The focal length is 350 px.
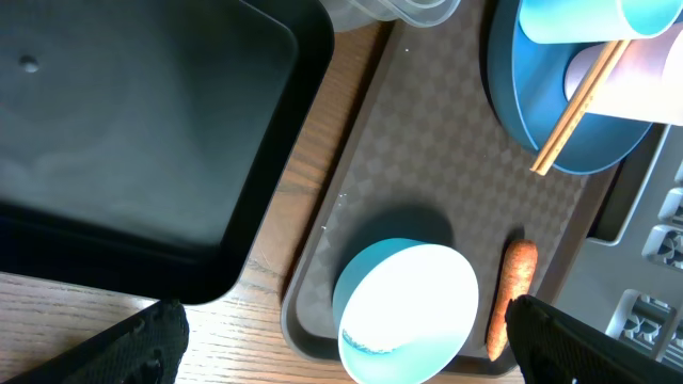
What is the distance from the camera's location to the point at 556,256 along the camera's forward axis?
1.241 ft

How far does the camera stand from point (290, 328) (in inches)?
10.32

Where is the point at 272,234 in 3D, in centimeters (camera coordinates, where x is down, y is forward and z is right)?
(3.0, 25.0, -5.2)

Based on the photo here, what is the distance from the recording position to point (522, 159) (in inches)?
12.84

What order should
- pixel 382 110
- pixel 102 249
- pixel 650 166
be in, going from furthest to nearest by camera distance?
pixel 650 166 → pixel 382 110 → pixel 102 249

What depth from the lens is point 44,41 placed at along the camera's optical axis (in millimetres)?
176

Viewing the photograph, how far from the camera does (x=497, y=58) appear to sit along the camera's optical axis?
10.17 inches

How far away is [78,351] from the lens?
64 millimetres

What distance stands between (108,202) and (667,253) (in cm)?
47.3

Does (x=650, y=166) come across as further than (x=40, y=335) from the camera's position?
Yes

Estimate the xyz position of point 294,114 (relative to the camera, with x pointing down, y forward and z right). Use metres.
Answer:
(-0.050, 0.220, -0.032)

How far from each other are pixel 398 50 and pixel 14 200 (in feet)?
0.83

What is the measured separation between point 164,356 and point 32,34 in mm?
188

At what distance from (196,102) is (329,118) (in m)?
0.09

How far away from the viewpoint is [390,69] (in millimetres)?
254

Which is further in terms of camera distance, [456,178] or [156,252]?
[456,178]

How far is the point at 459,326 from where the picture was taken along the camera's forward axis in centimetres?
28.6
